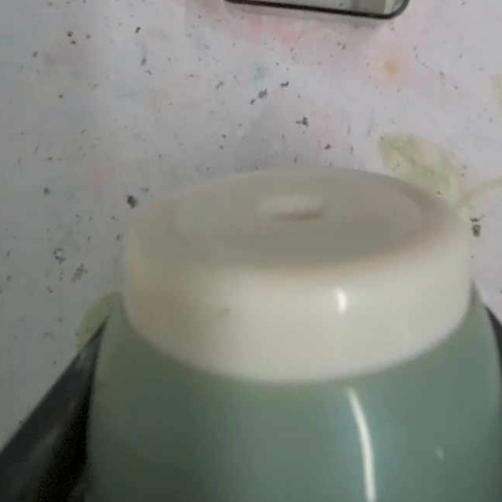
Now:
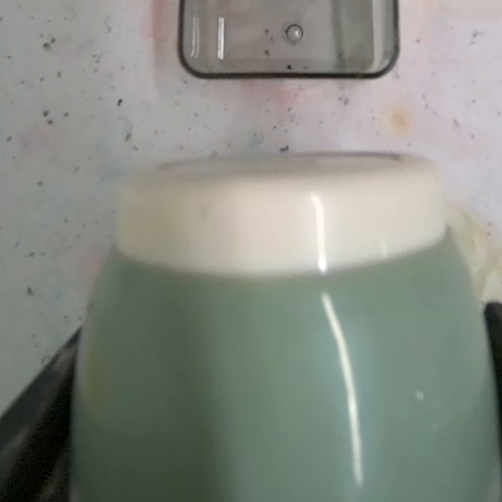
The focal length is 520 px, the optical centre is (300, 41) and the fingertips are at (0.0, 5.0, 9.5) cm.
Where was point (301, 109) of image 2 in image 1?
[303, 50]
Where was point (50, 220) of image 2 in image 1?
[69, 129]
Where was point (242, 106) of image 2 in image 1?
[249, 42]
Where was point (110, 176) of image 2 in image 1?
[125, 95]
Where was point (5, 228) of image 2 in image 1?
[27, 133]
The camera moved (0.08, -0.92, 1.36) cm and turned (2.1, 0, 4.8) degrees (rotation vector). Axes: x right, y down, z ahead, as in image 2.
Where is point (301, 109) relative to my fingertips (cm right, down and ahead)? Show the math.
In image 1: (303, 50)
Lens distortion: small, but non-square pixels can throw off triangulation
Depth by eye ≈ 14.1 cm
Right of the camera = (x − centre x) × depth ÷ focal length = (301 − 300) × 14.1 ÷ 520 = 0.0 cm
Down from the camera = (y − centre y) × depth ÷ focal length = (109 − 41) × 14.1 ÷ 520 = 1.8 cm
From the fingertips = (right, down, depth) − fingertips = (0.0, 1.8, 14.1) − (0.0, 5.0, 9.5) = (0.0, -3.2, 4.6) cm
Would the fingertips close on that exact spot? no
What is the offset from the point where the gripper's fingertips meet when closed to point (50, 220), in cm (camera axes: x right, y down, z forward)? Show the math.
In image 1: (69, 129)
Lens distortion: small, but non-square pixels can throw off triangulation
Depth by eye ≈ 14.1 cm
Right of the camera ≈ -6.8 cm
Down from the camera ≈ 4.5 cm
From the fingertips = (right, down, depth) − fingertips = (-6.8, 4.5, 14.1) − (0.0, 5.0, 9.5) = (-6.8, -0.5, 4.6) cm
Would the fingertips close on that exact spot? no
